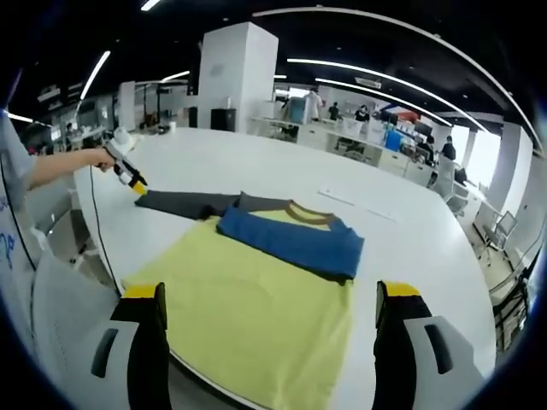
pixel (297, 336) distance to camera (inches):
7.8
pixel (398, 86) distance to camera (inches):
145.3
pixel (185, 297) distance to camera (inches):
9.2
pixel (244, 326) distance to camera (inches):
8.2
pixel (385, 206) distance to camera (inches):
21.8
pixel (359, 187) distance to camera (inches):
26.1
